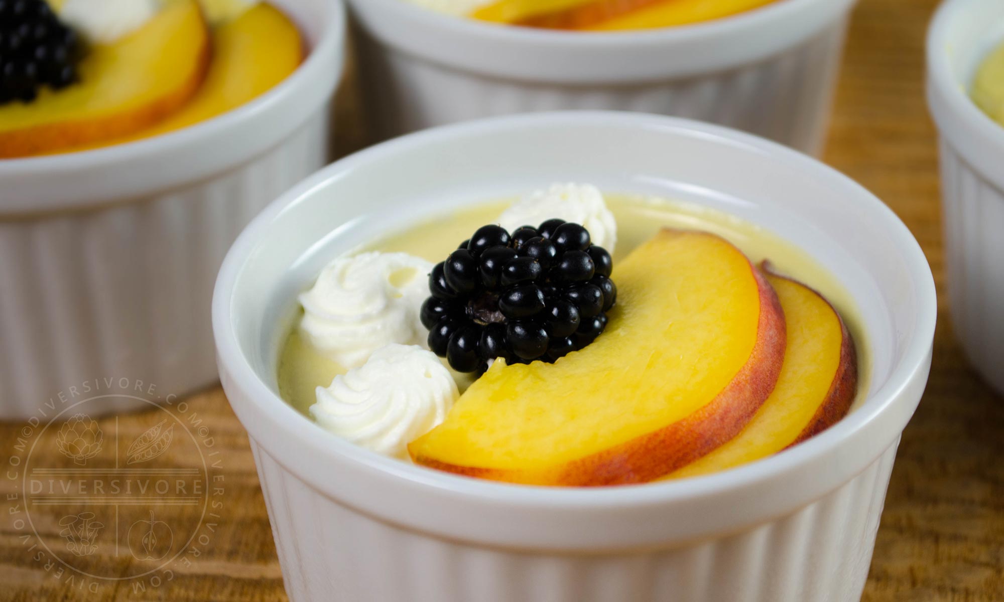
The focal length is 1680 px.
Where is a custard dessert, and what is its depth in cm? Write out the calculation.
Location: (575, 341)
Endpoints: (286, 345), (860, 341)
Size in the image = √((860 − 286)² + (345 − 341)²) = 574 px
Actual size ≈ 7.4 cm
Distance from the camera = focal length × actual size / size in the image = 1680 × 7.4 / 574 = 21.7 cm
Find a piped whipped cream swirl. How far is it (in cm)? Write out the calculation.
Location: (387, 399)
Endpoints: (317, 422), (452, 378)
Size in the image = √((452 − 317)² + (422 − 378)²) = 142 px
Actual size ≈ 1.8 cm
Distance from the camera = focal length × actual size / size in the image = 1680 × 1.8 / 142 = 21.3 cm
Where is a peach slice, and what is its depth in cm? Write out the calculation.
Location: (628, 377)
Endpoints: (435, 467), (776, 299)
Size in the image = √((776 − 435)² + (467 − 299)²) = 380 px
Actual size ≈ 4.7 cm
Distance from the camera = focal length × actual size / size in the image = 1680 × 4.7 / 380 = 20.8 cm
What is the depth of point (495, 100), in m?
0.303
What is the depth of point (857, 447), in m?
0.194
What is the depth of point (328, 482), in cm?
19.6
